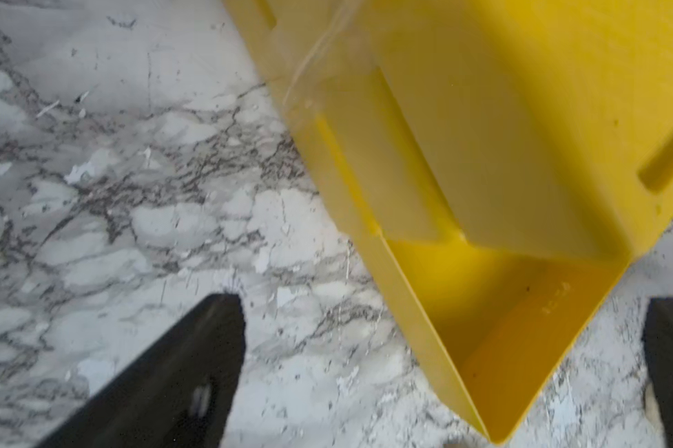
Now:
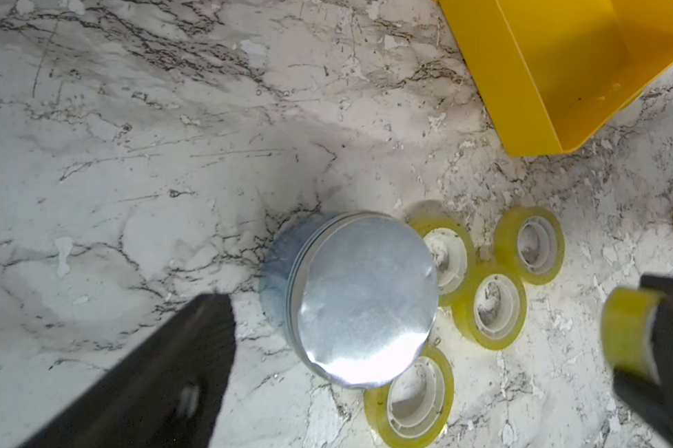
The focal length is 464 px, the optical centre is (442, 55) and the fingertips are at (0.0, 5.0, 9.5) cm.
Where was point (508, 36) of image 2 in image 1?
[417, 307]
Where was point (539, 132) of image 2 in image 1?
[464, 410]
